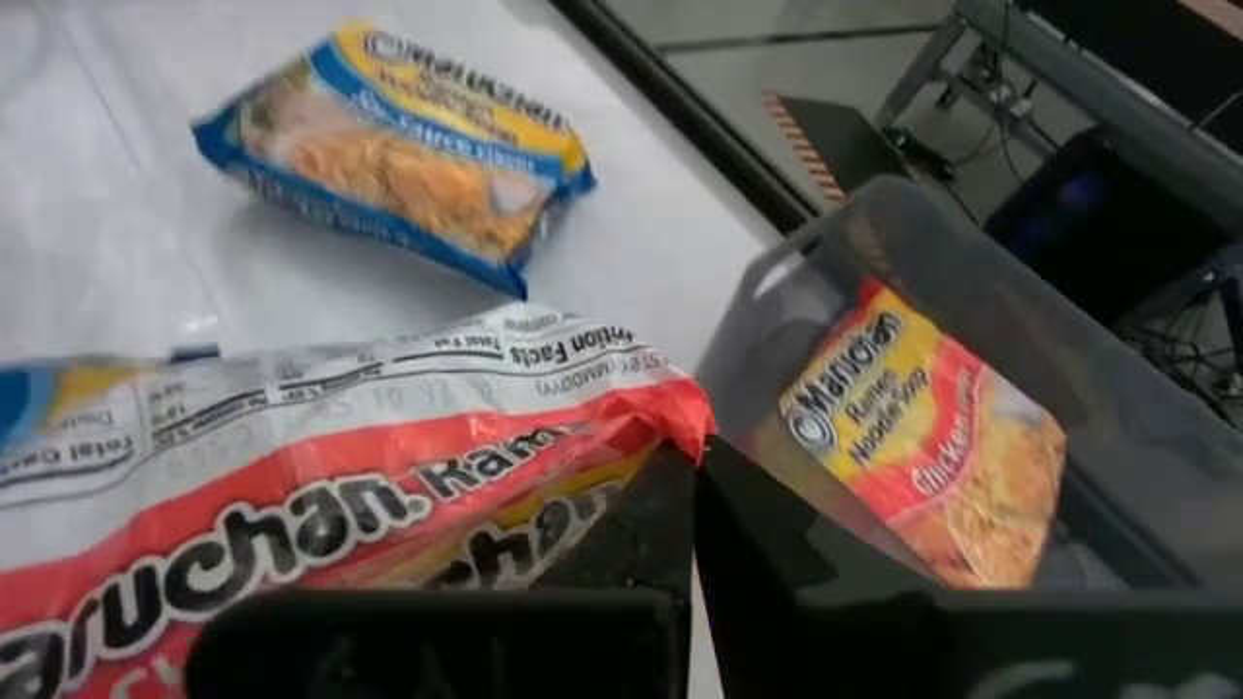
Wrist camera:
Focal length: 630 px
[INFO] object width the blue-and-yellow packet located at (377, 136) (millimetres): 122
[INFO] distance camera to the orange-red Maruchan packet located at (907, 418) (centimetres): 24.6
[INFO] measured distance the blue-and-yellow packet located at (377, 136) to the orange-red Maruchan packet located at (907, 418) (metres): 0.237
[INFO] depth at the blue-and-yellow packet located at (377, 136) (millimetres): 247
